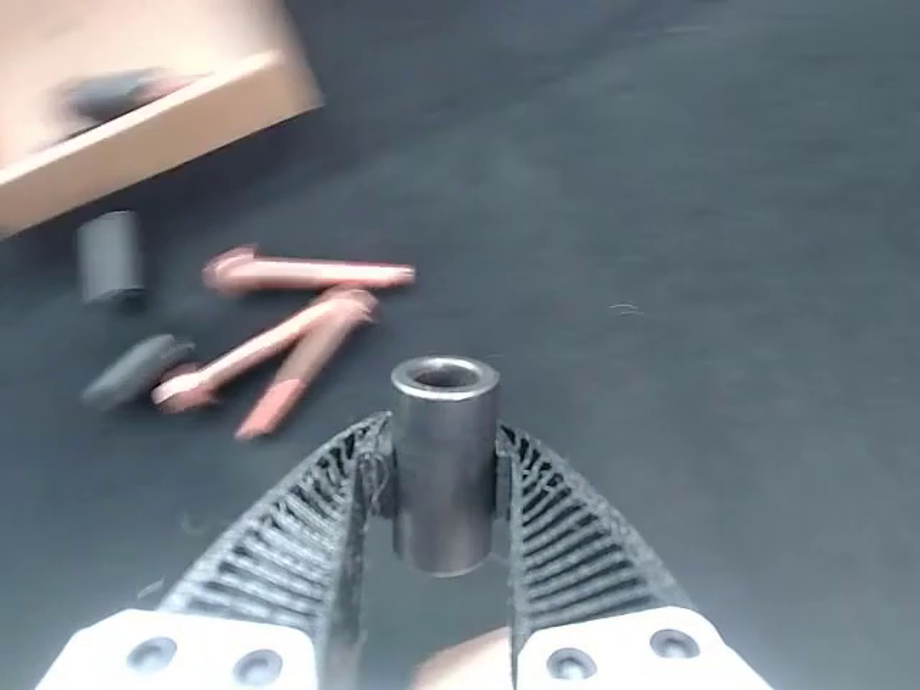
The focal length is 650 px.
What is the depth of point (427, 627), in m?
0.262
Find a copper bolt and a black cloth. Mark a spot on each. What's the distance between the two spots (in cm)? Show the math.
Copper bolt: at (318, 345), depth ≈ 27.7 cm
Black cloth: at (650, 201), depth ≈ 26.9 cm
Offset in the image plane ≈ 15.0 cm
Depth offset = 27.7 − 26.9 = 0.8 cm
Distance = √(offset in the image plane² + depth offset²) = √(15.0² + 0.8²) = 15.0 cm
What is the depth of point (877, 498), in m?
0.246
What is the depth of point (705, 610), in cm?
24.8
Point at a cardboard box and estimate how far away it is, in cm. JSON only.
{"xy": [256, 85], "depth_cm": 25.6}
